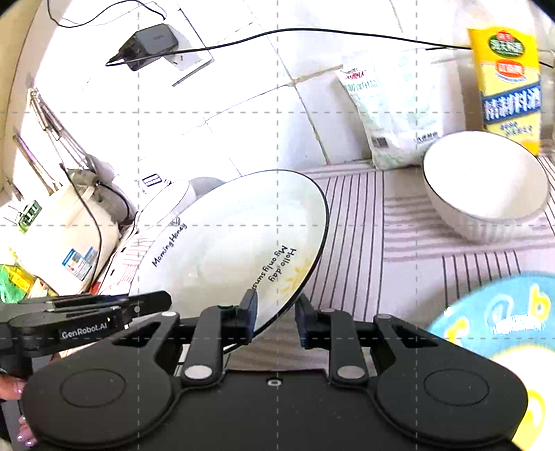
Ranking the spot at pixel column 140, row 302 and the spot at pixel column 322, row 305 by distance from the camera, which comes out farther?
spot at pixel column 322, row 305
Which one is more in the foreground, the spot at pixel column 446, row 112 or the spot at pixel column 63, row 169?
spot at pixel column 446, row 112
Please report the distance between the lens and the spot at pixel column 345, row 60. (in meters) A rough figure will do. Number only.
0.22
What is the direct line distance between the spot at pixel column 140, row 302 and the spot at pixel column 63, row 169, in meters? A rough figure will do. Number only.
0.47
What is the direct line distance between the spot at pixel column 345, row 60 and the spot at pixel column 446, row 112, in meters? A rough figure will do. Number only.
0.14
